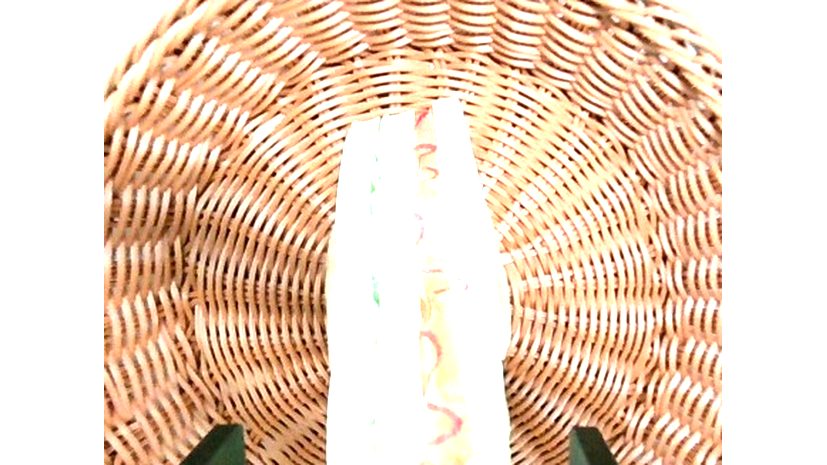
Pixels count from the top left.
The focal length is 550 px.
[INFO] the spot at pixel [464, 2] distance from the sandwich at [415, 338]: 13.8 centimeters.
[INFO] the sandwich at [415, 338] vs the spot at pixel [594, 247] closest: The sandwich at [415, 338].
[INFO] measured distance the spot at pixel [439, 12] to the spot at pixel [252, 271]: 13.8 centimeters.
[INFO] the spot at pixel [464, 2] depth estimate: 21.8 centimeters.
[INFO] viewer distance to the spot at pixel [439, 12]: 22.4 centimeters.
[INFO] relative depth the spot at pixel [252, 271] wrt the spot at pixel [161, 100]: 3.8 centimeters.
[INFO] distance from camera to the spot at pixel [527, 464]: 25.2 centimeters.
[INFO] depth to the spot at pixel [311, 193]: 25.2 centimeters.
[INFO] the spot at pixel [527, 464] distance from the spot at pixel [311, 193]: 16.1 centimeters.
